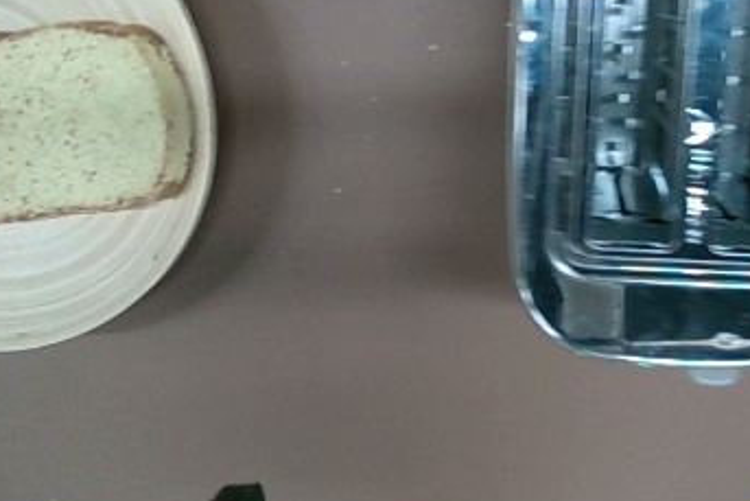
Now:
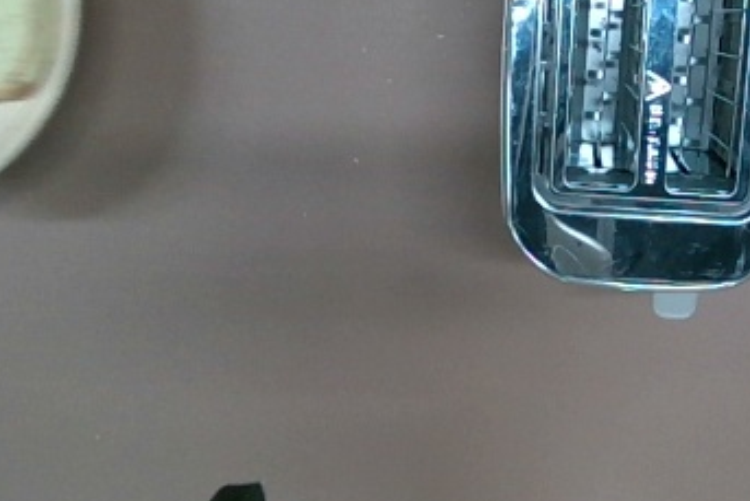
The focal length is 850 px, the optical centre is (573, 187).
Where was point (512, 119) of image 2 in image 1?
[524, 167]
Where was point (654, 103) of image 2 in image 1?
[699, 148]
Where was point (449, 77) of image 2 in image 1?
[444, 94]
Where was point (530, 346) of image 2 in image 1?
[540, 395]
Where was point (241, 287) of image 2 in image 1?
[212, 334]
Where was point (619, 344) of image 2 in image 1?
[642, 391]
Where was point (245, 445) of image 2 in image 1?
out of view
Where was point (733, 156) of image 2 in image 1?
out of view
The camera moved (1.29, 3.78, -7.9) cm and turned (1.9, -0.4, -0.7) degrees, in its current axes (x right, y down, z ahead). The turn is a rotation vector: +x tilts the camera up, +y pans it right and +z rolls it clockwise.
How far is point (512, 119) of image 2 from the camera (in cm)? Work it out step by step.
Same point in image 1: (524, 167)
Lens distortion: small
Corrected for the turn = (524, 167) rotated by (-1.9, 0.4, 0.7) degrees = (530, 195)
Disparity in y = 195 - 119 = 76 px
Pixels from centre = 195 - 187 = 8 px
Depth = (focal length · move down - pixels from centre · move ahead) / disparity = (850 · 3.78 - 8 · (-7.9)) / 76 = (3213 - (-63.2)) / 76 = 3276.2 / 76 = 43.1 cm
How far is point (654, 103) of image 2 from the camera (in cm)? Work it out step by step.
Same point in image 1: (699, 148)
Lens distortion: small
Corrected for the turn = (699, 148) rotated by (-1.9, 0.4, 0.7) degrees = (705, 178)
Disparity in y = 178 - 103 = 75 px
Pixels from centre = 178 - 187 = -9 px
Depth = (focal length · move down - pixels from centre · move ahead) / disparity = (850 · 3.78 - (-9) · (-7.9)) / 75 = (3213 - 71.1) / 75 = 3141.9 / 75 = 41.9 cm
